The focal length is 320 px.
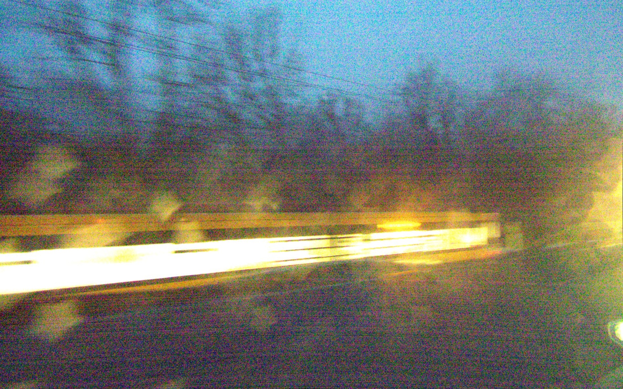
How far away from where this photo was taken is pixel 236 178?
3605 centimetres

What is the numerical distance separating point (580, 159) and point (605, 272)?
19249mm

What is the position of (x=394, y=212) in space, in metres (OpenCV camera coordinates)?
(3.83, 0.72, 15.19)

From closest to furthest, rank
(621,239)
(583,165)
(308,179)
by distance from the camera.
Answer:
(621,239), (583,165), (308,179)

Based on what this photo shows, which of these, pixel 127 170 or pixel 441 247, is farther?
pixel 127 170

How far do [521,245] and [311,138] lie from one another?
20915 mm

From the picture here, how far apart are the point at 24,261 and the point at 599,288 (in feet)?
42.3

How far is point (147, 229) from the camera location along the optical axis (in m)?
9.84

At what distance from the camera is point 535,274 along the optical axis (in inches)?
253

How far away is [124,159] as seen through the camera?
59.1 feet

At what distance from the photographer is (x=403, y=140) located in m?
29.5

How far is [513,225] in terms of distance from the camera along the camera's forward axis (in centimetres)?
1093

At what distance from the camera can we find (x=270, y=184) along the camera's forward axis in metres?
28.0

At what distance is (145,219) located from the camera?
32.2 feet

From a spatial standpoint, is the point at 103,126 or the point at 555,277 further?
the point at 103,126

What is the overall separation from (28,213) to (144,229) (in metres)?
2.74

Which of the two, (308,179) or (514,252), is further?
(308,179)

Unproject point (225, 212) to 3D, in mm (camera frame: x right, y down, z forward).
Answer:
(-3070, 508, 11089)

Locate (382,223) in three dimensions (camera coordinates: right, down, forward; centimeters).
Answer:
(315, 119, 1463)

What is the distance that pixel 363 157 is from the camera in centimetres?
3686

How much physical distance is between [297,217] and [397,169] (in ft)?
78.1

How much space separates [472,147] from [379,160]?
52.7ft

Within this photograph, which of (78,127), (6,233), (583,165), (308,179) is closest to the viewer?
(6,233)
